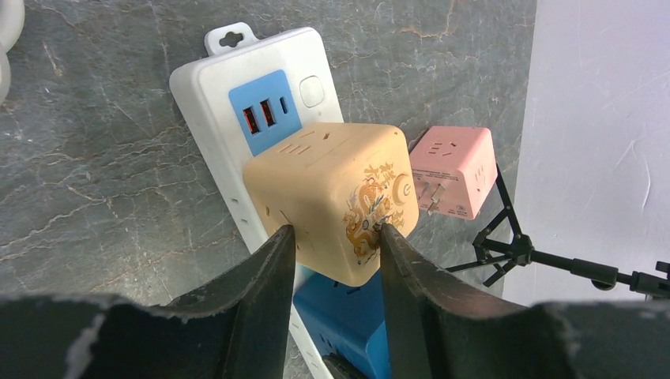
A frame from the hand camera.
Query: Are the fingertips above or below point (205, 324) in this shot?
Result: Above.
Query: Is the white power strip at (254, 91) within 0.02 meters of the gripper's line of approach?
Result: No.
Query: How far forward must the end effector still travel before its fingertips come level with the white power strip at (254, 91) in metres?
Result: 0.055
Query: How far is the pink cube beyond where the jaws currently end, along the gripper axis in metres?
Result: 0.120
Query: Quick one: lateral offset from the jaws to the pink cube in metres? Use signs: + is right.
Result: 0.096
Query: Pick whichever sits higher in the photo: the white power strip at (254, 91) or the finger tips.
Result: The white power strip at (254, 91).
